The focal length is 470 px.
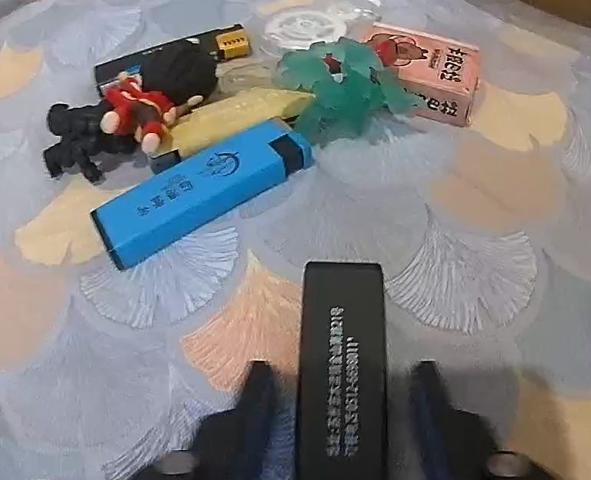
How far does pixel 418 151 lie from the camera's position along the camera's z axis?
0.592ft

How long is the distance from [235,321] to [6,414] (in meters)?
0.08

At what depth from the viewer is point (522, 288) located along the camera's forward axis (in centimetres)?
14.1

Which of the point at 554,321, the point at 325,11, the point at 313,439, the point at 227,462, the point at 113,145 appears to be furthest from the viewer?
the point at 325,11

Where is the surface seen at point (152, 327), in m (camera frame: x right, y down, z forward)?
(-0.045, 0.027, 0.141)

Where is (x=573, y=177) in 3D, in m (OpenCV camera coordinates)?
(0.114, -0.027, 0.169)

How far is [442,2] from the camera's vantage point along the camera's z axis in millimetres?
260

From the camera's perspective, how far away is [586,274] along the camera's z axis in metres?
0.14

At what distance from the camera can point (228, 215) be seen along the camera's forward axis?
0.17m

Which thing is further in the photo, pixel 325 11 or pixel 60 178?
pixel 325 11

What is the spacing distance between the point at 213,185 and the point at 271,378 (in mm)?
72

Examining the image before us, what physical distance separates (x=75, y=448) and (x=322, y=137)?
14.4cm

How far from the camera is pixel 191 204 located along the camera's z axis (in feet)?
0.51

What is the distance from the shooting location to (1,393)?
0.13 meters

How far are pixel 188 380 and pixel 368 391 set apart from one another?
0.05 m

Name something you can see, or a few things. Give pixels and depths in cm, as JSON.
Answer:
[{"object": "long black box", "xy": [340, 393], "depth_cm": 11.5}, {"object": "blue box", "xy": [198, 191], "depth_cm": 15.7}, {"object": "red-and-black doll", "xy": [138, 109], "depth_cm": 16.3}, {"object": "pink box", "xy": [437, 75], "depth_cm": 18.2}]

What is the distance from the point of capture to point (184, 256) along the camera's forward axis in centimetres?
15.6

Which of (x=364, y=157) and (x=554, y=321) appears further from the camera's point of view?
(x=364, y=157)
